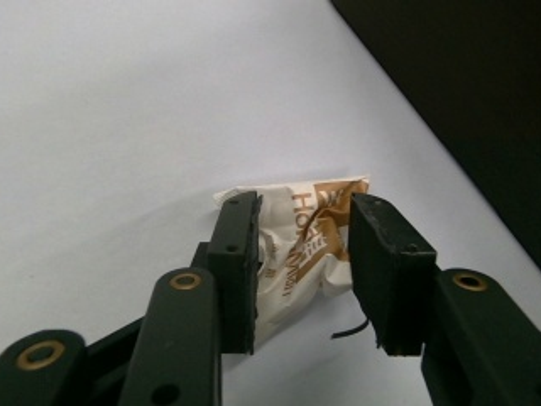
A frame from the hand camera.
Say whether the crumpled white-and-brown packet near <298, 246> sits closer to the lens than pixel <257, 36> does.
Yes

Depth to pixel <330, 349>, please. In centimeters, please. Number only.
10.9

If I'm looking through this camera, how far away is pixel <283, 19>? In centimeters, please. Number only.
14.5

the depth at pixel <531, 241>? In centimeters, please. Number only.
11.9

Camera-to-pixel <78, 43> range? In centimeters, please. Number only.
13.2

